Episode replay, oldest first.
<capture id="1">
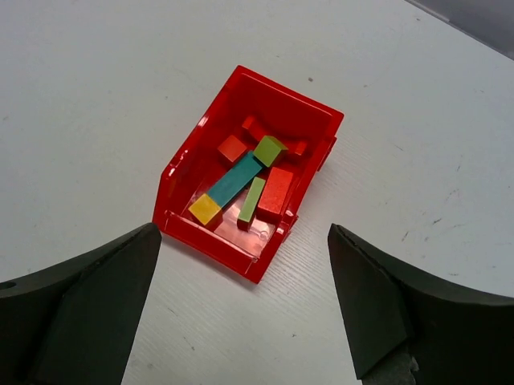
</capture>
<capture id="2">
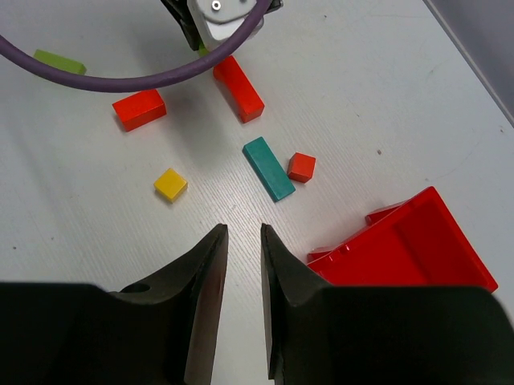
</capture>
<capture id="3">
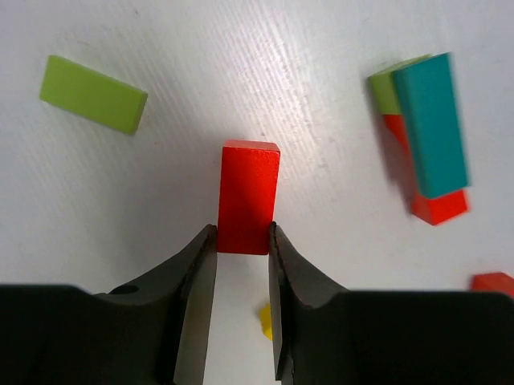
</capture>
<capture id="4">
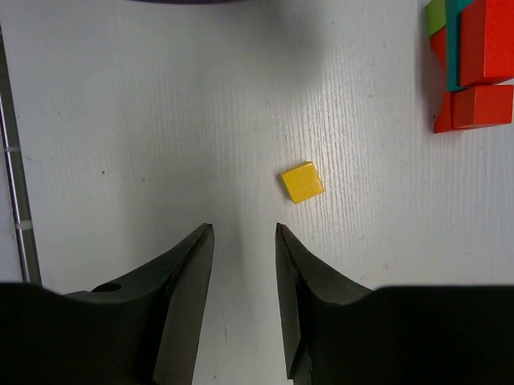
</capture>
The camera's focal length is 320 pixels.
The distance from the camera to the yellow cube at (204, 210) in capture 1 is 0.319 meters.
